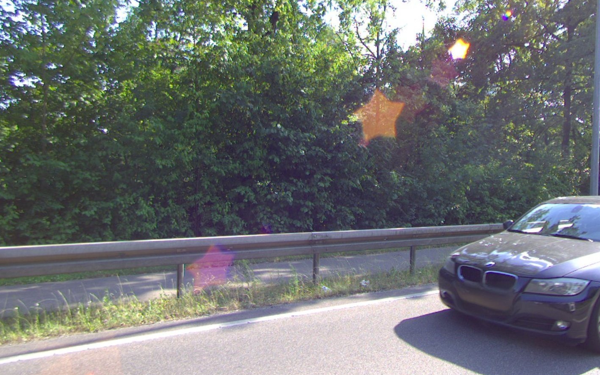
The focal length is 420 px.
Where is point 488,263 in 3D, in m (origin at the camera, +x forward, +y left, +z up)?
(7.66, -3.49, -1.36)

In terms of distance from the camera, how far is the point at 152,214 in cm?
826

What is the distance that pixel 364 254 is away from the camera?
905 cm

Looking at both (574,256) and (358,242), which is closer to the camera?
(574,256)

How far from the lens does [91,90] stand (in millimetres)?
9468

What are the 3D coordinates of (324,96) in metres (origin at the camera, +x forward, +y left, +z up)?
(10.27, -0.59, 2.15)

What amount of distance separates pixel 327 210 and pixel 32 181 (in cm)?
644

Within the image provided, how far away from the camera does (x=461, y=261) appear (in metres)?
7.79

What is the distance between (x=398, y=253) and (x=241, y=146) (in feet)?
14.5

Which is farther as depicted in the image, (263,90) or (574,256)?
(263,90)

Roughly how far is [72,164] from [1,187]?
3.65 feet

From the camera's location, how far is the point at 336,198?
11.1m

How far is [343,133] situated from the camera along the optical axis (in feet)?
33.8

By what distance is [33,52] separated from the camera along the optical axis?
255 inches

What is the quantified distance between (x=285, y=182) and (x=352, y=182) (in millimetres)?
2348

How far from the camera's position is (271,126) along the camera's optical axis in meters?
9.36

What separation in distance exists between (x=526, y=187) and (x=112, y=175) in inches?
539

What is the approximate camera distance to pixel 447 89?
12330mm

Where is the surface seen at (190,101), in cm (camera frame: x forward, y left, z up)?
(1010, 263, 198)

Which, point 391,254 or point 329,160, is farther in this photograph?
point 329,160

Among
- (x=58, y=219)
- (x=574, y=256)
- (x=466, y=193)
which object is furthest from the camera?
(x=466, y=193)

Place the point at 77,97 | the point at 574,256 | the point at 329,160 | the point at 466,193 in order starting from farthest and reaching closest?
the point at 466,193
the point at 329,160
the point at 77,97
the point at 574,256

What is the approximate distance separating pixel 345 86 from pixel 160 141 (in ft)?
14.6
